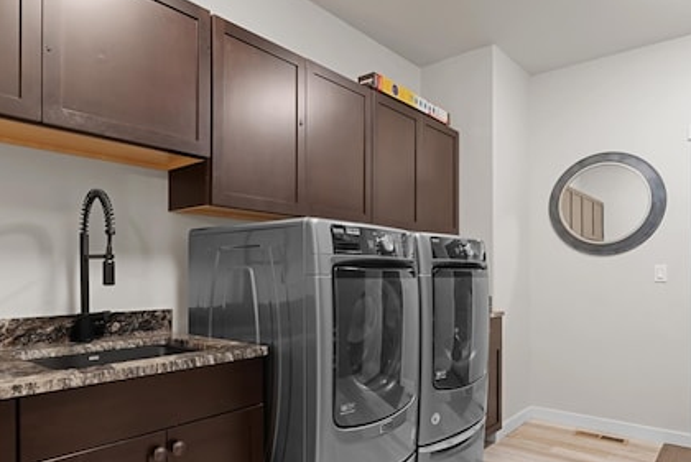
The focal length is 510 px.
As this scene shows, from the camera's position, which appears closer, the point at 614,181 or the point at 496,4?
the point at 496,4

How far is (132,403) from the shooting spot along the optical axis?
1381mm

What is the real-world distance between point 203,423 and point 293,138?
130 cm

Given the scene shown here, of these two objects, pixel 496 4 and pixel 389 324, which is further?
pixel 496 4

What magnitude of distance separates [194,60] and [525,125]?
301 cm

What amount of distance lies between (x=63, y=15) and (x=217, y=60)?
588 mm

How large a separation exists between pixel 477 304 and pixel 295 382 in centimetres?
130

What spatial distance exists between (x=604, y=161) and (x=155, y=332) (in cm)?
333

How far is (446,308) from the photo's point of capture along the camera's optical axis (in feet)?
8.07

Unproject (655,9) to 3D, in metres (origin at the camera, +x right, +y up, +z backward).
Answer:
(1.83, 1.31, -3.27)

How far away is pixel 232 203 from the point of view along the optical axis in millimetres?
2039

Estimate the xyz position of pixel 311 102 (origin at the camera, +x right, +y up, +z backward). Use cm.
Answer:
(-17, 60, -246)

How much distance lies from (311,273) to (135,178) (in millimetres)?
942

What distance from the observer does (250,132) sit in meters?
2.13

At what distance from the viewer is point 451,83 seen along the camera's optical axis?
3.90 metres

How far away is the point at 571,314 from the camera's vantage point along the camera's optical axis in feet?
12.9

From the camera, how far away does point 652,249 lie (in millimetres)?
3673

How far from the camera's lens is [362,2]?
312 centimetres

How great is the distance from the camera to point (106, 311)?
6.39ft

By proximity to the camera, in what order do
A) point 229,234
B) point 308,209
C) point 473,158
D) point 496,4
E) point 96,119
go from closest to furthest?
1. point 96,119
2. point 229,234
3. point 308,209
4. point 496,4
5. point 473,158

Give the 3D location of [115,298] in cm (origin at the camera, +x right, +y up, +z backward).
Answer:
(-93, -27, -201)

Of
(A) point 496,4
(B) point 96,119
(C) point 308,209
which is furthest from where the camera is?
(A) point 496,4
